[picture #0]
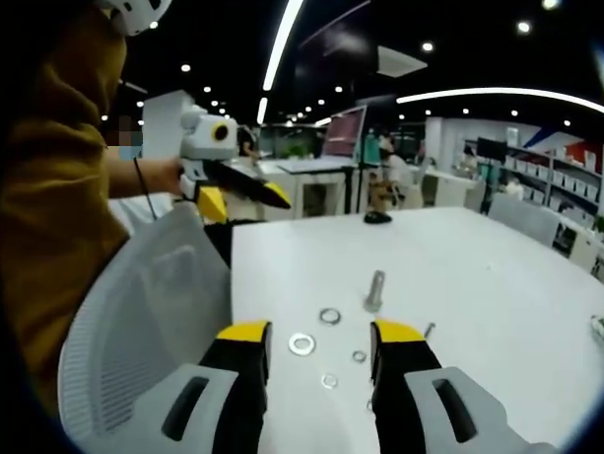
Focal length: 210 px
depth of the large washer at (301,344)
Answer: 24.6 cm.
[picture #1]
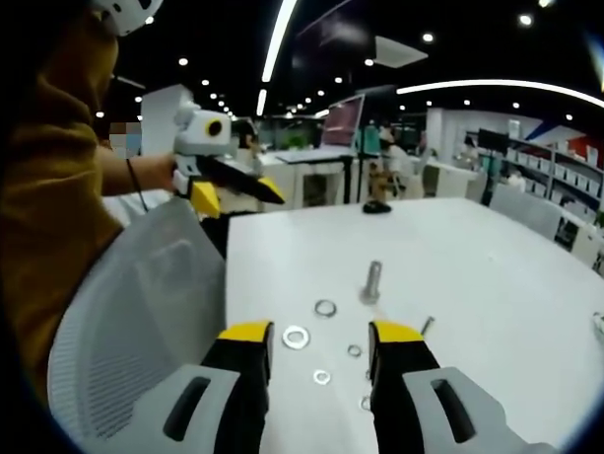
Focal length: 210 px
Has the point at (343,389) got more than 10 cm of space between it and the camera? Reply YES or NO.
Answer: YES.
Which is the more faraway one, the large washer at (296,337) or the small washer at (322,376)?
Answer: The large washer.
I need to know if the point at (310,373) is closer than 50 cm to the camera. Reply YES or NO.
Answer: YES.
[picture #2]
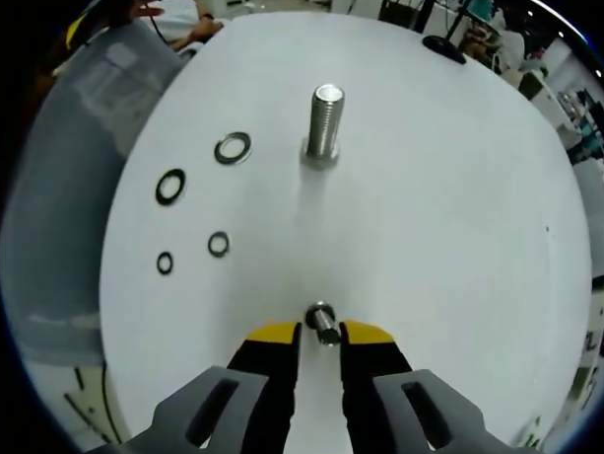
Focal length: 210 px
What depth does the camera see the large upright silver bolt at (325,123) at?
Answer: 12.1 cm.
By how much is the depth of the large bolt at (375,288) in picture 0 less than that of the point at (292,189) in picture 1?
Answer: 183.1 cm.
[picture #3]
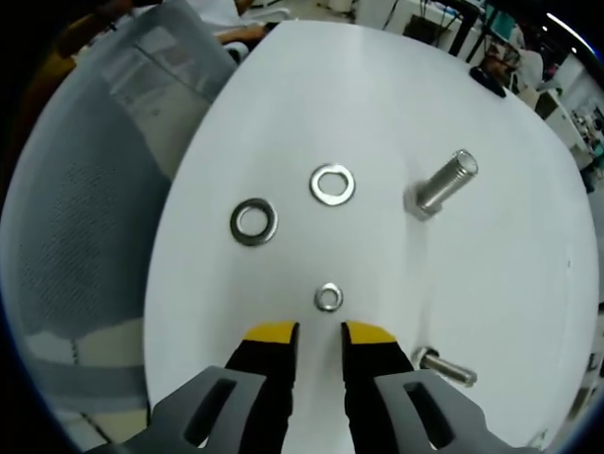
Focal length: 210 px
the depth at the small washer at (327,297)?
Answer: 13.3 cm.
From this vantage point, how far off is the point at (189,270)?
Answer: 14.1 cm.
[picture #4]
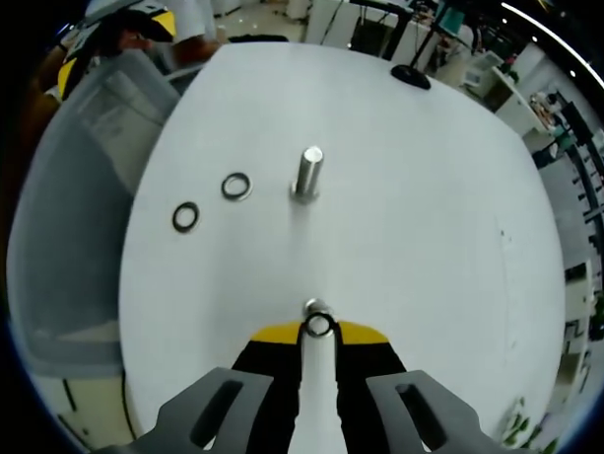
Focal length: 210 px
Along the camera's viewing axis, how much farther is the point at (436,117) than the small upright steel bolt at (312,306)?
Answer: 13.6 cm.
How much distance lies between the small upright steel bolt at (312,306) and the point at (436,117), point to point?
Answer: 41.9 cm.
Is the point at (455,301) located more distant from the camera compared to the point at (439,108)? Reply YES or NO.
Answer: NO.
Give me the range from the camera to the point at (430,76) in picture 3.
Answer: 21.6 cm.
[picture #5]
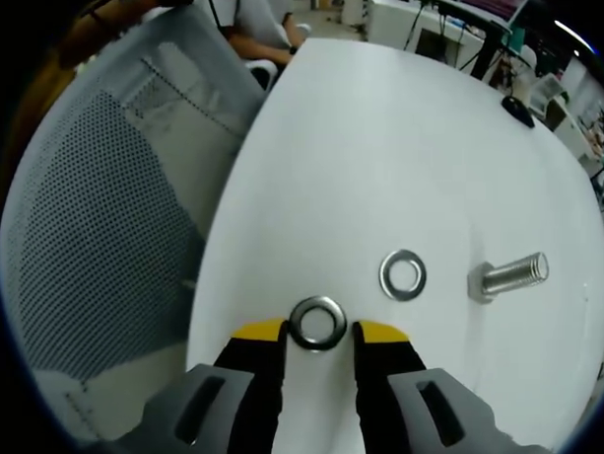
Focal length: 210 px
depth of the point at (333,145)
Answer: 17.3 cm.
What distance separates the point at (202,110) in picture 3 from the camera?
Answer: 21.2 cm.
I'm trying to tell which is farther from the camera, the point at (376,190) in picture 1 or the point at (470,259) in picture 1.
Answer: The point at (376,190) in picture 1.
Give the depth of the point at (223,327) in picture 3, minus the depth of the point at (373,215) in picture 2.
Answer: -2.4 cm.
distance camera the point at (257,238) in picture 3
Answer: 14.5 cm.
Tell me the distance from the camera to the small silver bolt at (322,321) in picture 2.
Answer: 12.5 cm.
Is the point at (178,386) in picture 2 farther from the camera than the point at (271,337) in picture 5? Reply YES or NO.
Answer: YES.
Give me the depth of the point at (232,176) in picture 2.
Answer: 16.2 cm.
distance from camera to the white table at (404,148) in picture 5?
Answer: 16.9 cm.
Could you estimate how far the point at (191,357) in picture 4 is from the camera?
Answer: 15.8 cm.
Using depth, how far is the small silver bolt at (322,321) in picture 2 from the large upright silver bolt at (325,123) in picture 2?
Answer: 12.6 cm.
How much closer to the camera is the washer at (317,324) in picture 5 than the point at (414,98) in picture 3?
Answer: 7.2 cm.
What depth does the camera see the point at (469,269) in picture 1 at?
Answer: 34.6 cm.
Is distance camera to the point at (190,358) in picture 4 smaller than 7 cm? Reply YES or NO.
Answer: NO.
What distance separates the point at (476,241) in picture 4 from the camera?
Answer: 23.4 cm.
